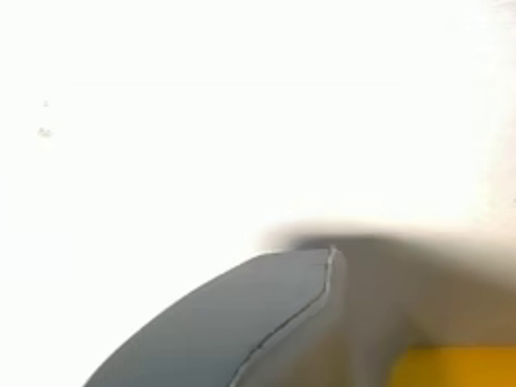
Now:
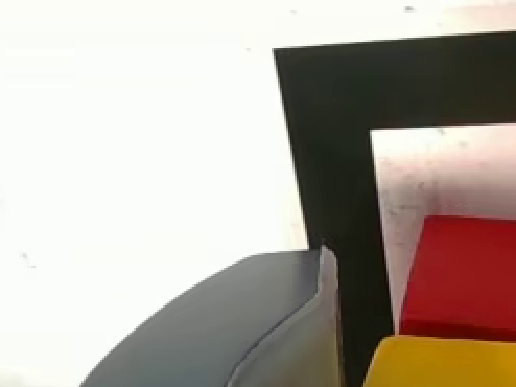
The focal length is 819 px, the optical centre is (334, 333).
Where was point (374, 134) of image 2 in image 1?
out of view
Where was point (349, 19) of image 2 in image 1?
out of view
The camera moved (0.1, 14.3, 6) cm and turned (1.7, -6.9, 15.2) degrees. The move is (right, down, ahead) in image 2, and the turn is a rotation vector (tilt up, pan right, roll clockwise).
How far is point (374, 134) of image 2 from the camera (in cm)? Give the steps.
Match in image 1: out of view, so can't triangulate
Depth by eye ≈ 17.1 cm
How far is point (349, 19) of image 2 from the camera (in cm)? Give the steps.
Match in image 1: out of view, so can't triangulate
Depth by eye ≈ 15.8 cm
